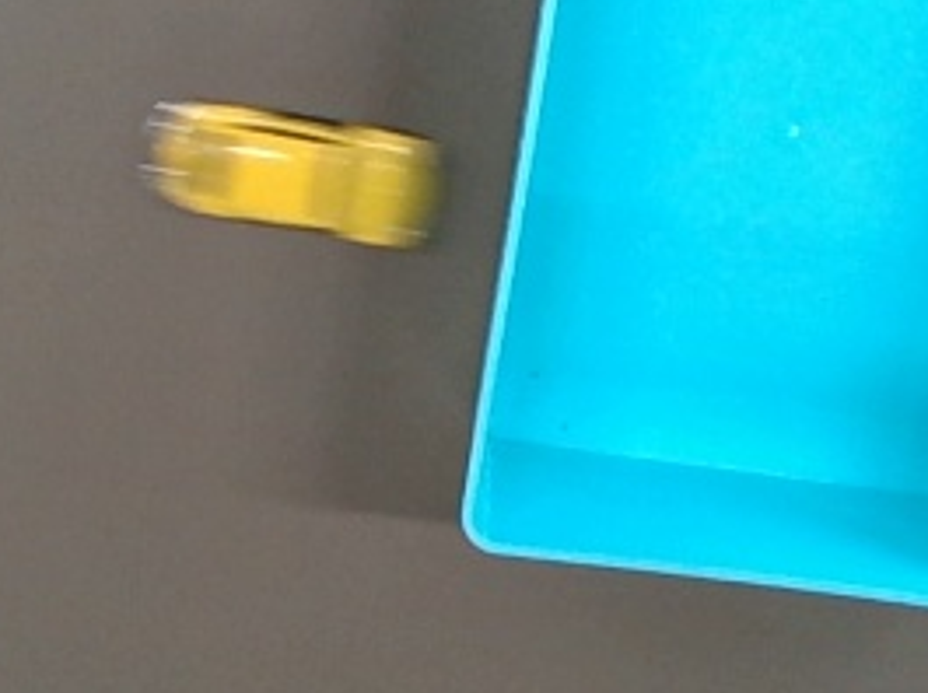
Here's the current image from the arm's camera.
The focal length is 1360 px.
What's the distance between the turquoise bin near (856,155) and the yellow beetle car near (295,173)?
approx 0.237 meters
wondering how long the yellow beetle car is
About 0.124 meters.
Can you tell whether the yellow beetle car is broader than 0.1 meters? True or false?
false
